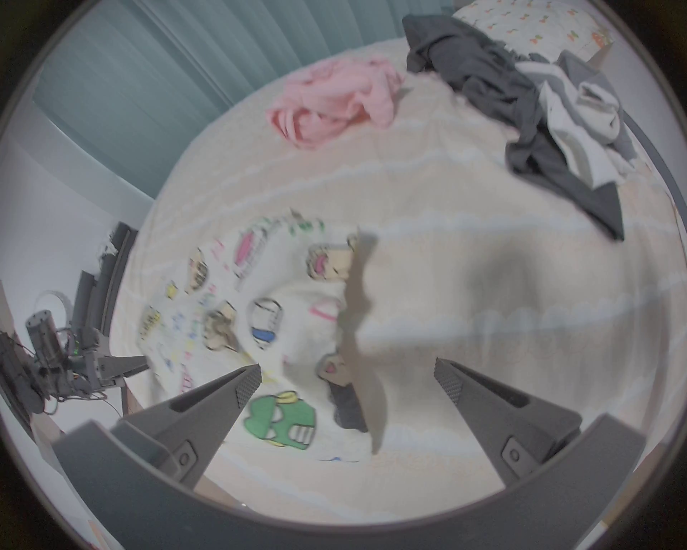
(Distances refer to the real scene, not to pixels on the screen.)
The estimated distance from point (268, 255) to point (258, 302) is 3 cm.
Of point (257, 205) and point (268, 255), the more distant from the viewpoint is point (257, 205).
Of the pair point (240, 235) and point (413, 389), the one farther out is point (240, 235).
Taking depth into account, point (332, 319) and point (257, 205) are 20 cm apart.
